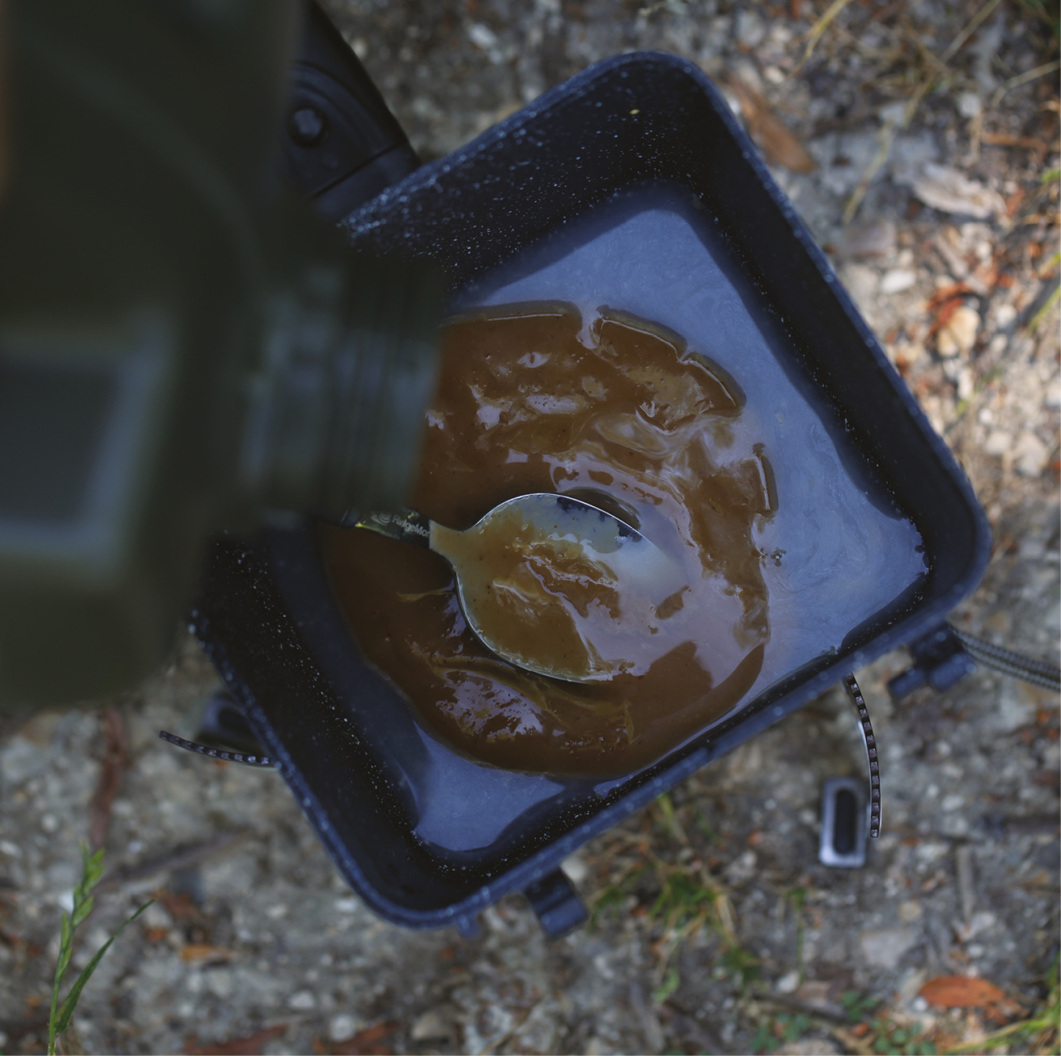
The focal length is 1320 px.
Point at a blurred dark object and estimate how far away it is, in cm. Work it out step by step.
Location: (843, 823)
Edge pixels: (843, 777), (843, 867)
Span in the image = 867 - 777 = 90 px
True span ≈ 2.4 cm
Depth = focal length × true span / span in the image = 1320 × 2.4 / 90 = 35.2 cm
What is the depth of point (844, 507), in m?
0.293
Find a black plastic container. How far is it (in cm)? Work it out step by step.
Location: (473, 238)
Edge pixels: (359, 887), (753, 148)
Span in the image = √((753 - 359)² + (887 - 148)²) = 837 px
True span ≈ 17.9 cm
Depth = focal length × true span / span in the image = 1320 × 17.9 / 837 = 28.2 cm
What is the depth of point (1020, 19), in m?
0.349
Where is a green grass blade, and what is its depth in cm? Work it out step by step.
Location: (88, 974)
Edge pixels: (55, 1032), (152, 899)
Span in the image = √((152 - 55)² + (1032 - 899)²) = 165 px
True span ≈ 3.8 cm
Depth = focal length × true span / span in the image = 1320 × 3.8 / 165 = 30.4 cm
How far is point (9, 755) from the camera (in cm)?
34.7
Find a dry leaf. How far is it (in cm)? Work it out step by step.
Location: (956, 193)
Edge pixels: (913, 177), (1005, 210)
Span in the image = √((1005 - 913)² + (210 - 177)²) = 98 px
True span ≈ 2.5 cm
Depth = focal length × true span / span in the image = 1320 × 2.5 / 98 = 33.7 cm
